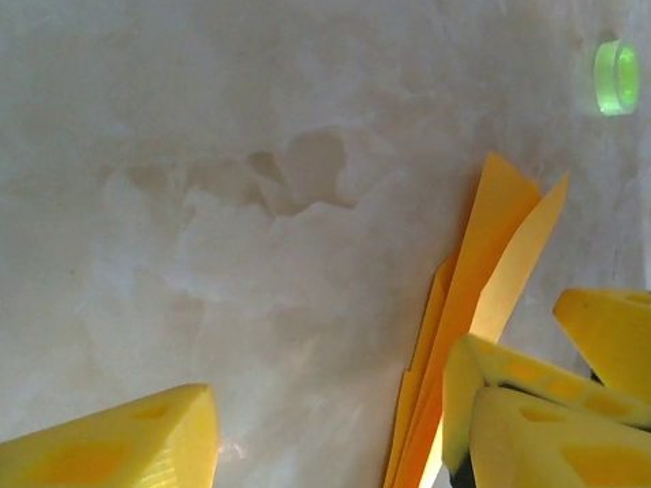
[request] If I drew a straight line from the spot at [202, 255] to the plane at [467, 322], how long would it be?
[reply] 12.4 centimetres
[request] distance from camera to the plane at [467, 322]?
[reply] 22.6 centimetres
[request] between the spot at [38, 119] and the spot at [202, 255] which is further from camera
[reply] the spot at [202, 255]
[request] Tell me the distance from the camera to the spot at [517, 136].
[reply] 26.1 centimetres
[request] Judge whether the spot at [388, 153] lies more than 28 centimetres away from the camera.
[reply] no
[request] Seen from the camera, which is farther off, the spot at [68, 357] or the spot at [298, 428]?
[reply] the spot at [298, 428]
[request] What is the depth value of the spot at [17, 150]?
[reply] 12.0 centimetres
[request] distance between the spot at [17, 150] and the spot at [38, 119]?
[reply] 0.9 centimetres
